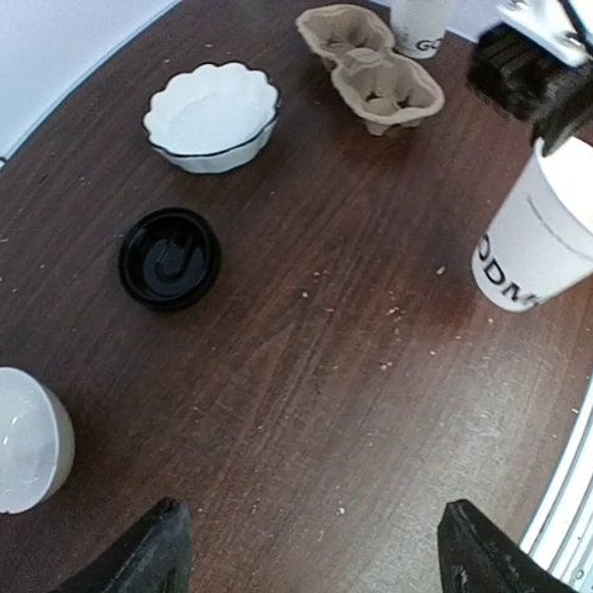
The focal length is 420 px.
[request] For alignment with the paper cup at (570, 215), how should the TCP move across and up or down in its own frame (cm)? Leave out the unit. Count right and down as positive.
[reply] [13.3, -5.5]
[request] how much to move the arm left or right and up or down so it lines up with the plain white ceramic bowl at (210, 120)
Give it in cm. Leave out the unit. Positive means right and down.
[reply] [-11.3, -10.3]
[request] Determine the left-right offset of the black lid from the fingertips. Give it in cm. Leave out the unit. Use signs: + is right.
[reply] -12.7
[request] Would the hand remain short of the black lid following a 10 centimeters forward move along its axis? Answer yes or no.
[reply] Yes.
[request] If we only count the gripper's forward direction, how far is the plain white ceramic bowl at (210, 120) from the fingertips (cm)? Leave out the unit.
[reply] 39.0
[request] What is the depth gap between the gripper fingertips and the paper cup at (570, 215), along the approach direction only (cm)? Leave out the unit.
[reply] 12.7
